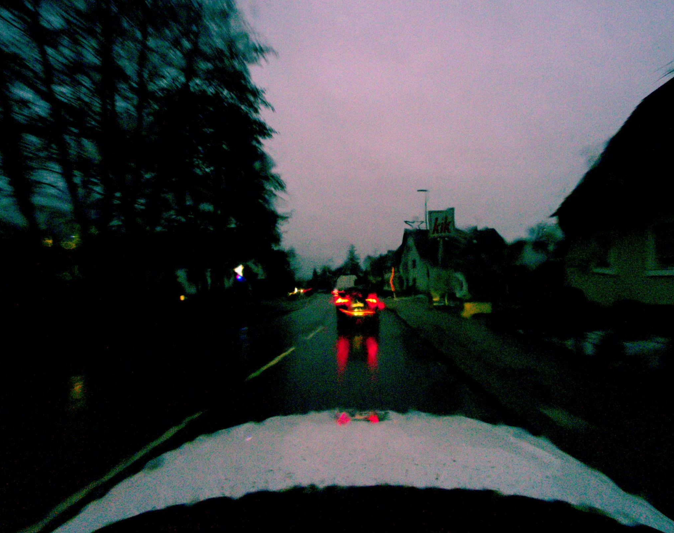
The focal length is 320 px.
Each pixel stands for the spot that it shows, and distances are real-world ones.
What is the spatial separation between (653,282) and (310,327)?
1068 centimetres

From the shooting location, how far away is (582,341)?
7.01m

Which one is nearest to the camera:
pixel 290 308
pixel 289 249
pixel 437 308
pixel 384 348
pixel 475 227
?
pixel 384 348

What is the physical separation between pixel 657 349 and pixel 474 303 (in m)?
10.7

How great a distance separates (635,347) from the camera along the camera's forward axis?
207 inches

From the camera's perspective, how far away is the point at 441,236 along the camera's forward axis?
2137 centimetres

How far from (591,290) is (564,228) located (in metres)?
2.51

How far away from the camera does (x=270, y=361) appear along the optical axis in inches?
262

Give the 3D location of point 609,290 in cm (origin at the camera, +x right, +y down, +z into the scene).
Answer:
(897, 78, 996)

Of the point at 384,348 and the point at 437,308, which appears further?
the point at 437,308

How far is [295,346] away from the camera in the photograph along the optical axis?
8384mm

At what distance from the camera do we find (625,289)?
9.28 meters

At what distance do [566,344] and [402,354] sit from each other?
12.0 ft

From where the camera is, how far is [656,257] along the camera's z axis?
27.1 feet

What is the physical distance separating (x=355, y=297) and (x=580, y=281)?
8.61m

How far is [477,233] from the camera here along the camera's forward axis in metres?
53.4

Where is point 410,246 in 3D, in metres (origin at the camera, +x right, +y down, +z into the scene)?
(12.20, -3.24, 52.78)

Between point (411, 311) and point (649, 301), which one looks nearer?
point (649, 301)

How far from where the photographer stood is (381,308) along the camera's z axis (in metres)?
12.8

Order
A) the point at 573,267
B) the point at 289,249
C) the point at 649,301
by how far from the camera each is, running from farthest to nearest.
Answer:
the point at 289,249
the point at 573,267
the point at 649,301

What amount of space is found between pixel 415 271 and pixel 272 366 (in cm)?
4607

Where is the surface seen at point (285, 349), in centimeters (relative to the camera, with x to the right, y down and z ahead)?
(-124, 201, 782)

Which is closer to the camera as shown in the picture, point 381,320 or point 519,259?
point 381,320
